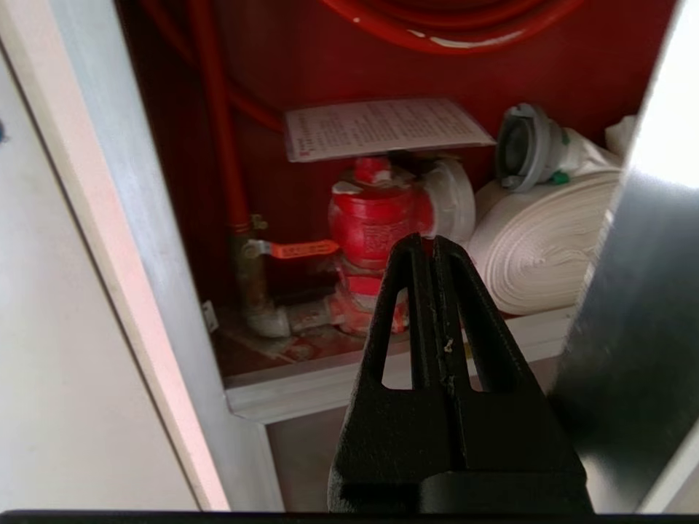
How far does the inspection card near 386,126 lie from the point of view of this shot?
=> The camera is 0.494m from the inspection card near 386,126.
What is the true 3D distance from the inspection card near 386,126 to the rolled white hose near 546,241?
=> Just about 0.278m.
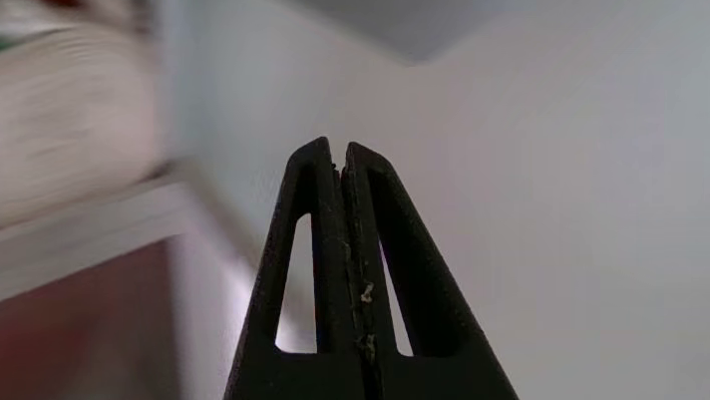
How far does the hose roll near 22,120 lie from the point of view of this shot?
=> The camera is 0.650m from the hose roll near 22,120.
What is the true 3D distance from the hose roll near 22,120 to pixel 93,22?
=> Just about 0.130m.
